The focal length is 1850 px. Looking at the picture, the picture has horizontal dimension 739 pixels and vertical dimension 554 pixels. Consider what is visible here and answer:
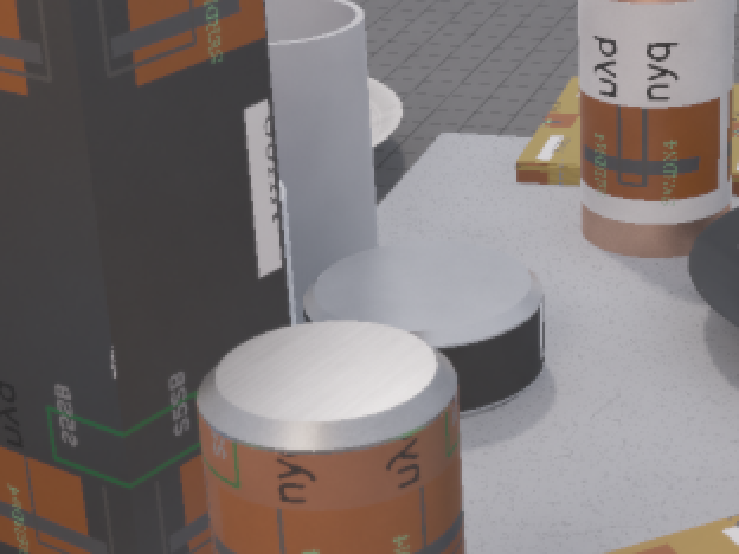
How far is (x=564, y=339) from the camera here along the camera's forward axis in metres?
0.684

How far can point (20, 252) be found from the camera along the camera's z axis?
47.4 cm

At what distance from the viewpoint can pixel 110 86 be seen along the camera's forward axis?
0.444m

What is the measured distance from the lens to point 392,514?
0.362 metres

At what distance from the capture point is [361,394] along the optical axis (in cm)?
36.5

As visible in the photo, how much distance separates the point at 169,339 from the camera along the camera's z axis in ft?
1.575

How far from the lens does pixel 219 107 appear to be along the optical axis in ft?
1.562

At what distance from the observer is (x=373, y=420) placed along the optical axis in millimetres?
357
